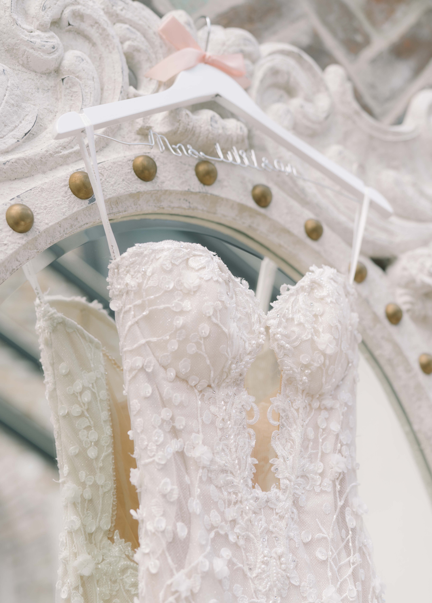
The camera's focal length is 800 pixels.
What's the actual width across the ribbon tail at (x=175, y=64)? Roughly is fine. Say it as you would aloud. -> one inch
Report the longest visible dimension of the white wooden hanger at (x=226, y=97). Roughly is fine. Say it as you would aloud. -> seventeen inches
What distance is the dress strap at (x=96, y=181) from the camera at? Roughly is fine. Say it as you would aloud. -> thirty-four inches
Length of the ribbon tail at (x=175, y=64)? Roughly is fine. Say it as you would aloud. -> three inches
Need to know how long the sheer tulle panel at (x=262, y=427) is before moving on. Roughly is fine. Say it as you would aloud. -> seven inches
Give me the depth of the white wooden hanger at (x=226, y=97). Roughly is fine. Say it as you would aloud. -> forty inches
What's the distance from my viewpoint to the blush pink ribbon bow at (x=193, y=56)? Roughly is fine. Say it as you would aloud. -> forty inches
